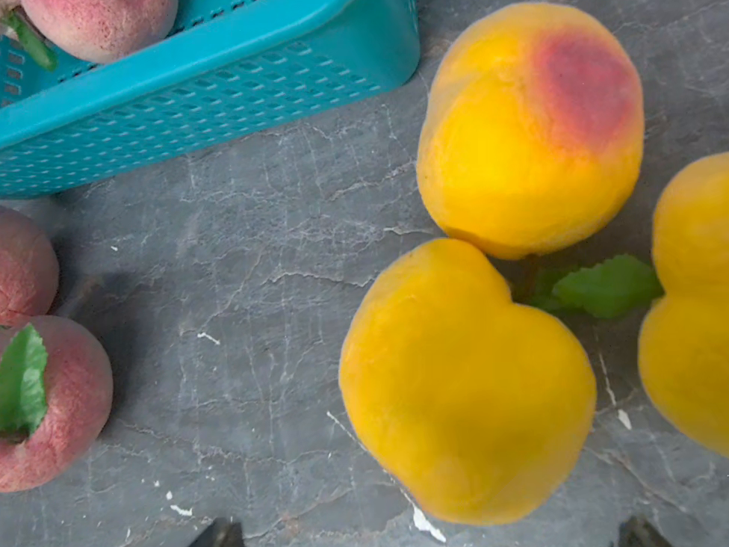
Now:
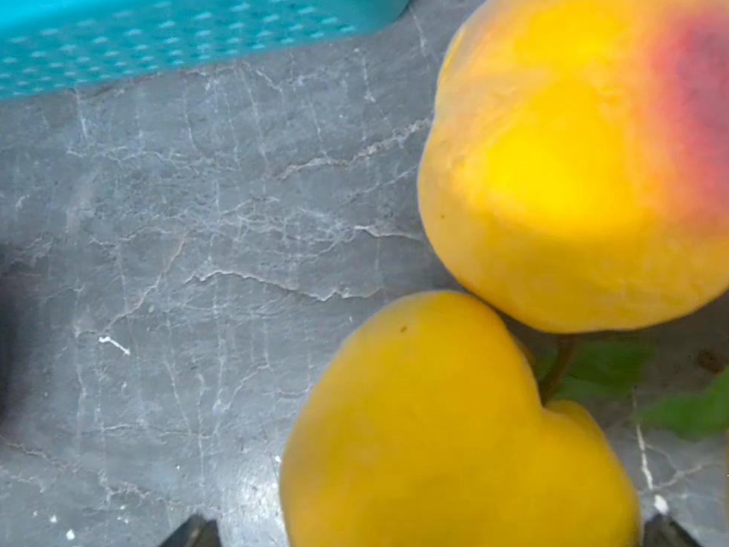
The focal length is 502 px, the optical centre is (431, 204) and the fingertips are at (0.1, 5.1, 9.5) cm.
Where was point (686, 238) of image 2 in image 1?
[564, 161]
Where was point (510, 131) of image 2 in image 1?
[455, 111]
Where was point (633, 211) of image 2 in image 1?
[525, 144]
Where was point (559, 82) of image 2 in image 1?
[480, 79]
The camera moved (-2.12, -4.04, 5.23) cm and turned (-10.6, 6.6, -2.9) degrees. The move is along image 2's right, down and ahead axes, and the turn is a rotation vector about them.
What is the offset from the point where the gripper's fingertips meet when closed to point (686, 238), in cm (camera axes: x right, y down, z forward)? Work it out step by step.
Same point in image 1: (564, 161)
Lens distortion: small
Without the rotation = (564, 161) rotated by (10.6, -6.6, 2.9) degrees = (511, 72)
Shift in x = 511 - 686 = -175 px
Pixels from centre = 511 - 431 = 80 px
Depth = (focal length * move right - pixels from centre * move ahead) / shift = (502 * (-2.12) - 80 * 5.23) / (-175) = (-1064.24 - 418.4) / (-175) = -1482.64 / (-175) = 8.5 cm
Right of the camera = (x - centre x) * depth / focal length = (686 - 431) * 8.5 / 502 = 4.3 cm
Down from the camera = (y - centre y) * depth / focal length = (238 - 204) * 8.5 / 502 = 0.6 cm
From the fingertips = (right, down, depth) - fingertips = (4.3, 0.6, 8.5) - (0.1, 5.1, 9.5) = (4.2, -4.5, -1.0) cm
Would the fingertips close on that exact spot? no
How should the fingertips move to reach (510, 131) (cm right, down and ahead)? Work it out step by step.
Same point in image 1: (455, 111)
Lens distortion: small
Without the rotation = (455, 111) rotated by (10.6, -6.6, 2.9) degrees = (404, 10)
Shift in y = 10 - 131 = -121 px
Pixels from centre = 10 - 204 = -194 px
Depth = (focal length * move down - pixels from centre * move ahead) / shift = (502 * (-4.04) - (-194) * 5.23) / (-121) = (-2028.08 - (-1014.62)) / (-121) = -1013.46 / (-121) = 8.4 cm
Right of the camera = (x - centre x) * depth / focal length = (510 - 431) * 8.4 / 502 = 1.3 cm
Down from the camera = (y - centre y) * depth / focal length = (131 - 204) * 8.4 / 502 = -1.2 cm
From the fingertips = (right, down, depth) - fingertips = (1.3, -1.2, 8.4) - (0.1, 5.1, 9.5) = (1.2, -6.3, -1.1) cm
Would the fingertips close on that exact spot? no
